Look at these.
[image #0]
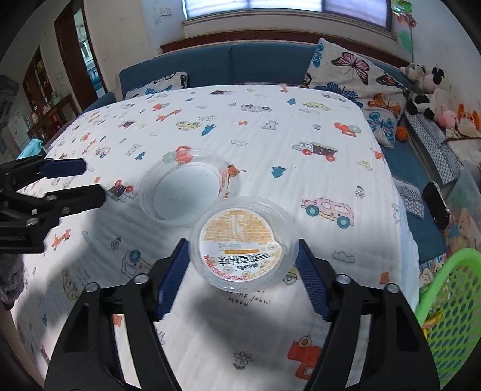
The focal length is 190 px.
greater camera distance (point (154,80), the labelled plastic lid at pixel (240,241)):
Point (154,80)
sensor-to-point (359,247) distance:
130 mm
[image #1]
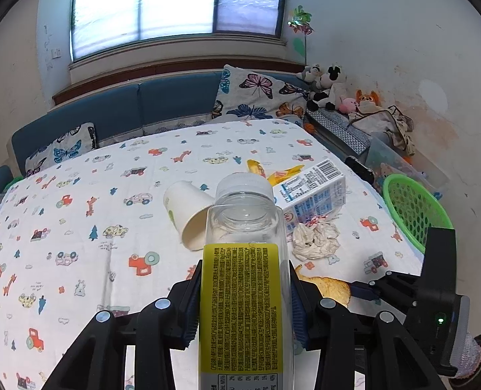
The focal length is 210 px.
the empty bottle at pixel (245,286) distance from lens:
83 mm
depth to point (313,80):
1238 mm
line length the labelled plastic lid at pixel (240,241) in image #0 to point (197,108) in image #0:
287 mm
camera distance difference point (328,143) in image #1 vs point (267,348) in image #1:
1152 mm
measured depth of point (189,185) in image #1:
280 mm
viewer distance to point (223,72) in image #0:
974 mm
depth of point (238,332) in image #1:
70 mm
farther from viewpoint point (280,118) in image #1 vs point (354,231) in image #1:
Point (280,118) in image #1
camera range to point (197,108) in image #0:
313 mm
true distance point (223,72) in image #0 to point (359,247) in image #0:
1184 mm
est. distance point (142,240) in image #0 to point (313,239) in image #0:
155 mm
